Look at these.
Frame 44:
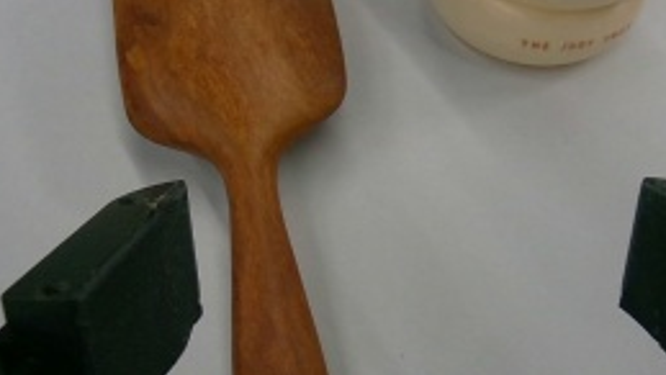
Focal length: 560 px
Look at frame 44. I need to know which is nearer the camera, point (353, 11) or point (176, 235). point (176, 235)
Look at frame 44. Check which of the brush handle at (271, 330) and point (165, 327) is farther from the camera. the brush handle at (271, 330)
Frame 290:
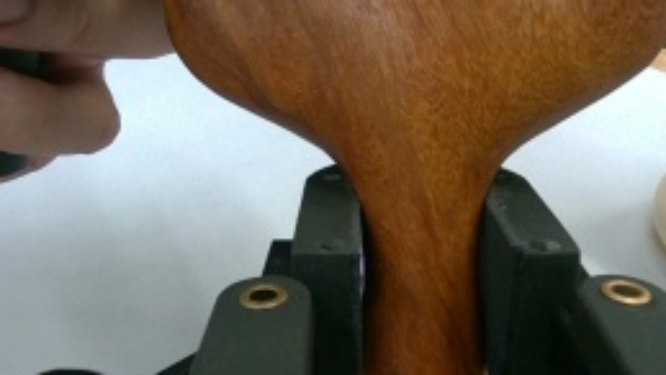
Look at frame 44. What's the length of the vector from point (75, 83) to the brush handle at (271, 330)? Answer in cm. 15.0 cm
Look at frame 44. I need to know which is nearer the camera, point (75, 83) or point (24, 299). point (24, 299)
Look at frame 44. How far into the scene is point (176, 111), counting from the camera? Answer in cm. 20.3 cm
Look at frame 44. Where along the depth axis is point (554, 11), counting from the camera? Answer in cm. 22.5 cm
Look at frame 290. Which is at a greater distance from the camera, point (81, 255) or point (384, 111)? point (81, 255)
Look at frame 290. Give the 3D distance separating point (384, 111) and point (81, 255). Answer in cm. 20.0 cm
